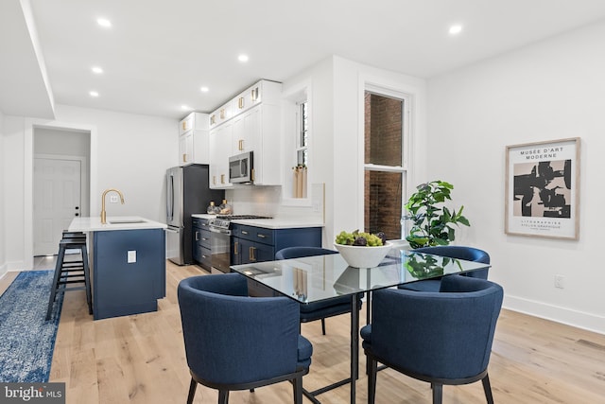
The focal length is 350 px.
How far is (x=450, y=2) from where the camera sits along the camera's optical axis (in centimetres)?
277

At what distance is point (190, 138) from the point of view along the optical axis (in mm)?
6312

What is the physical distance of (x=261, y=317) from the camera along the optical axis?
4.63 ft

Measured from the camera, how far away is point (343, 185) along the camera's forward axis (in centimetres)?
385

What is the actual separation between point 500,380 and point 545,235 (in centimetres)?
182

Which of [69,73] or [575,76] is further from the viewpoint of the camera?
[69,73]

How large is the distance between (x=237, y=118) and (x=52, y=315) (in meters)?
3.30

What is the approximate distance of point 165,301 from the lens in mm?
3889

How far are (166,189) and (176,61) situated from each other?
319 centimetres

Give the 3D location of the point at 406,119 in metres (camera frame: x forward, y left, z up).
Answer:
(4.54, -1.34, 1.06)

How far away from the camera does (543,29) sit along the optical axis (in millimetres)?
3209

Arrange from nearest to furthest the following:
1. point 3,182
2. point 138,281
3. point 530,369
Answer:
point 530,369 < point 138,281 < point 3,182

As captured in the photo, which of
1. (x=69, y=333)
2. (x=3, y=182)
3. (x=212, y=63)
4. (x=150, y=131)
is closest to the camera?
(x=69, y=333)

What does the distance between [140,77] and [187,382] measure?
389 cm

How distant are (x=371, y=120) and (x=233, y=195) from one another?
2967 millimetres

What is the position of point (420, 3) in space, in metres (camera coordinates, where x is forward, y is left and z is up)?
(2.79, -0.94, 1.58)

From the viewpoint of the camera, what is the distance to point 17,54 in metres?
3.13

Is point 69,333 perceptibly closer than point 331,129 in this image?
Yes

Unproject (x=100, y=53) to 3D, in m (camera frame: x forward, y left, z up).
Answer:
(3.81, 2.20, 1.61)

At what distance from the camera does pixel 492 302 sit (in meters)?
1.52

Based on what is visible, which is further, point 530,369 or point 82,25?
point 82,25

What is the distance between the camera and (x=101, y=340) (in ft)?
9.32

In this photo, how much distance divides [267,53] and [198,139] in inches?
114
